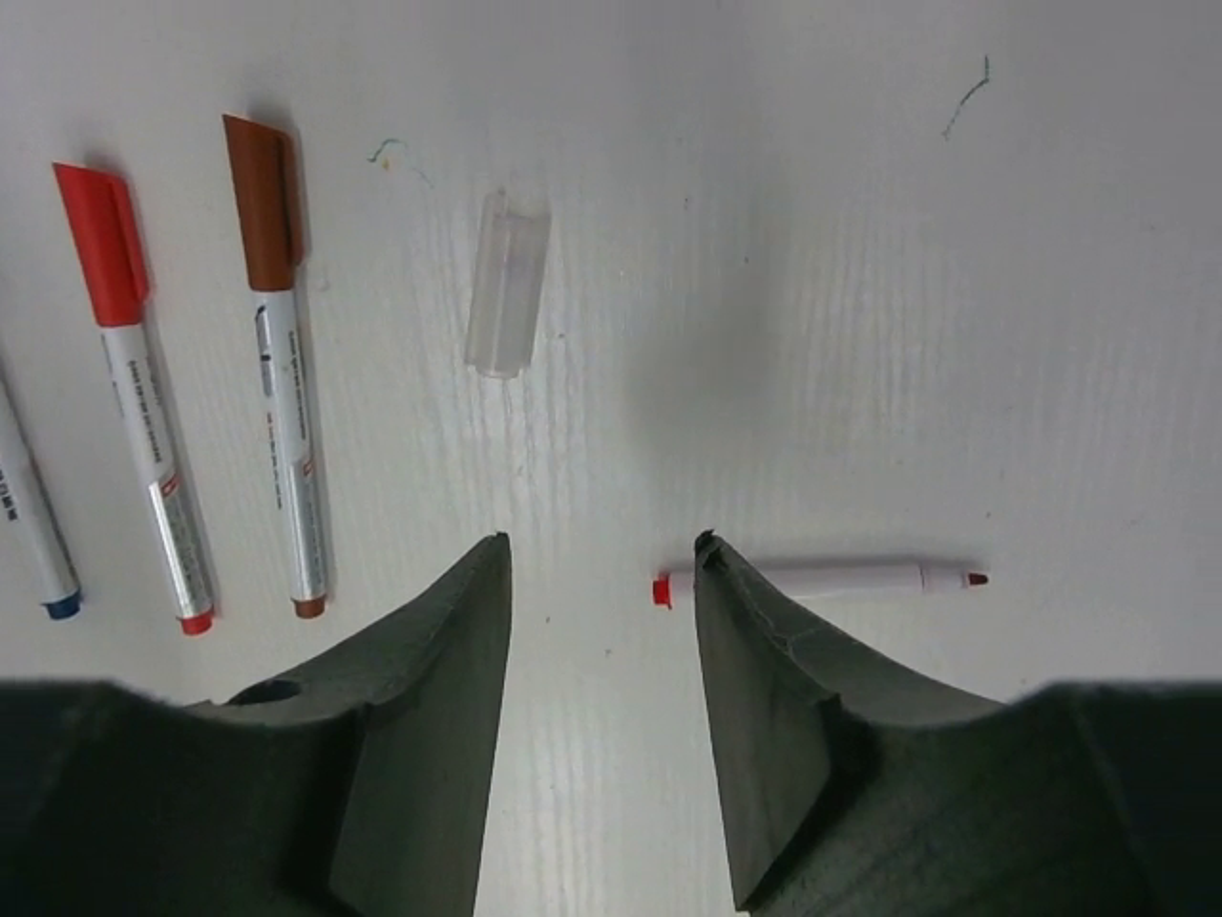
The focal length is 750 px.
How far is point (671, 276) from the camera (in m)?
0.183
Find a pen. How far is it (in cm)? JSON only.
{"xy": [96, 195], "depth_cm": 19.0}
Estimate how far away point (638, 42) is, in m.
0.166
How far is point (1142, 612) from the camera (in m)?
0.194
